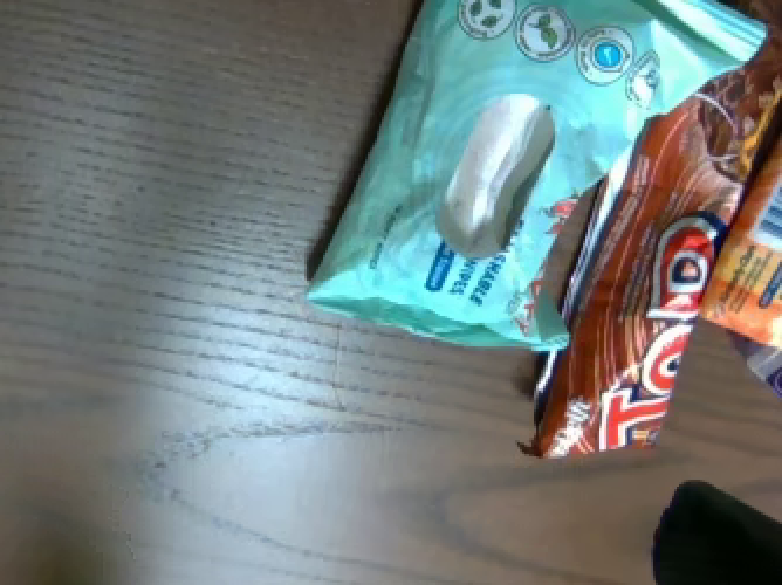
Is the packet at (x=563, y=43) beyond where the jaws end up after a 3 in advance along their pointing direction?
Yes.
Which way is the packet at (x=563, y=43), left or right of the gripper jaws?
Right.
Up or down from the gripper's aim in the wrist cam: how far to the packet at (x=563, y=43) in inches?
1.5 in up.
